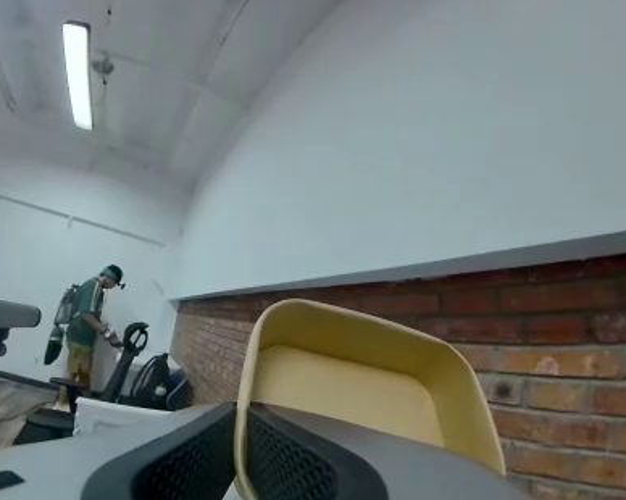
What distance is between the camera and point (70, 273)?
184.5 cm

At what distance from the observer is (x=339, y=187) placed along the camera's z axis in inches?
30.08

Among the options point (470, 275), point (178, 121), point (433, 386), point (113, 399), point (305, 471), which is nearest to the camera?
point (305, 471)

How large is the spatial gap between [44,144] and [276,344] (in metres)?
3.826

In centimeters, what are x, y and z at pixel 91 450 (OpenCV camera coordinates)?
(-6.3, 6.0, 3.8)

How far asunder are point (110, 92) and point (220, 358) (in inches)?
101.98

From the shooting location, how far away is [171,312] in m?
2.454

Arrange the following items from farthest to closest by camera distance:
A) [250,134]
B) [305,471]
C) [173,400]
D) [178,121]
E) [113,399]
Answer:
1. [178,121]
2. [250,134]
3. [173,400]
4. [113,399]
5. [305,471]

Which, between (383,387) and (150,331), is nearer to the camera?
(383,387)

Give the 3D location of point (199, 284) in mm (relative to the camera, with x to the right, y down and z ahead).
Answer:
(-805, 240, 1591)

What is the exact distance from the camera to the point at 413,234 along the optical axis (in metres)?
0.526

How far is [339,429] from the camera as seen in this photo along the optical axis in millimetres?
84

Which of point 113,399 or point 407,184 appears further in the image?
point 113,399

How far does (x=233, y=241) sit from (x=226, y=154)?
1.241m

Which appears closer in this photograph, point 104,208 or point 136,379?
point 136,379

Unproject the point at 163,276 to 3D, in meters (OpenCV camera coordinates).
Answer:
(-1.788, 0.295, 2.558)

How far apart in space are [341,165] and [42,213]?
3218 millimetres

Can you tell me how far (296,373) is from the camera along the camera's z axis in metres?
0.141

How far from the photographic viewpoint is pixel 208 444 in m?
0.072

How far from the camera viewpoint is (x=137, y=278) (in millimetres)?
2357

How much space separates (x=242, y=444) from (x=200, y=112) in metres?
2.561

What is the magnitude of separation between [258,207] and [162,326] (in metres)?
2.150

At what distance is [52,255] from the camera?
5.693 ft
